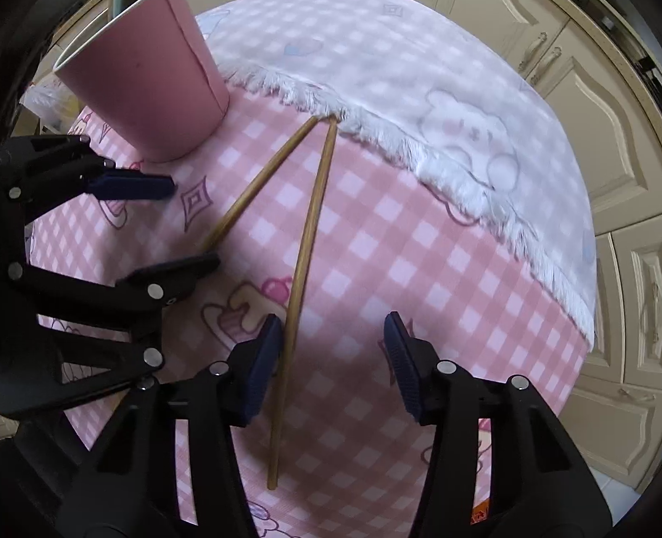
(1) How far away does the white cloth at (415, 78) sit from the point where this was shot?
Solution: roughly 14.1 cm
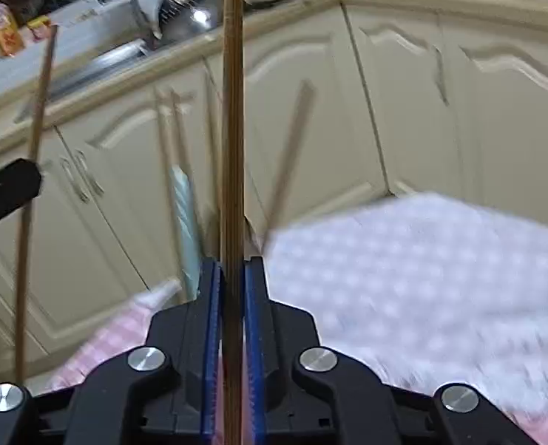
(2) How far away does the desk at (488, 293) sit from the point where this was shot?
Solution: roughly 34.6 cm
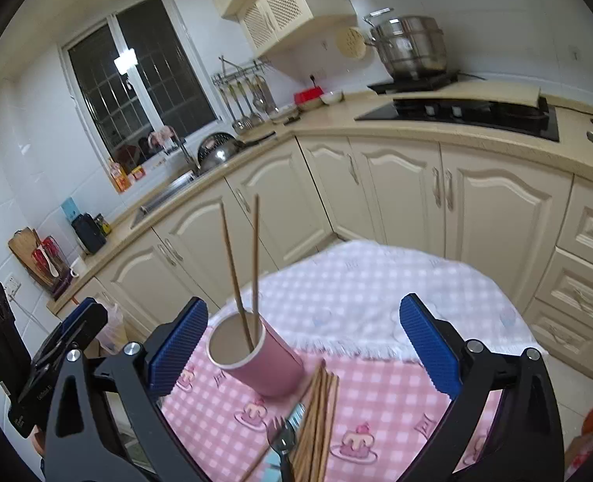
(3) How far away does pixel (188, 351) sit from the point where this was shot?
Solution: roughly 8.9 cm
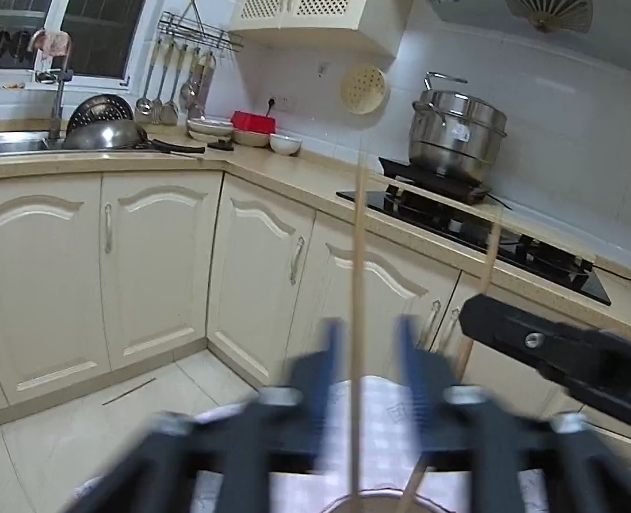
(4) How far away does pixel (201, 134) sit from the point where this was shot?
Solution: roughly 143.9 cm
